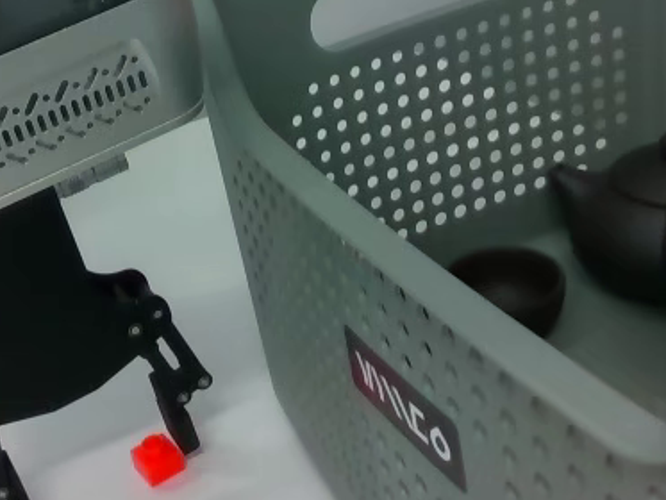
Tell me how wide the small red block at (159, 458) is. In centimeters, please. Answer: 1.8
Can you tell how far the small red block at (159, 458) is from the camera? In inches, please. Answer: 16.7
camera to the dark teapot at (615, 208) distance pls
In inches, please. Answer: 17.7
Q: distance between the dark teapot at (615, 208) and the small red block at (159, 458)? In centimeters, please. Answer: 21.2
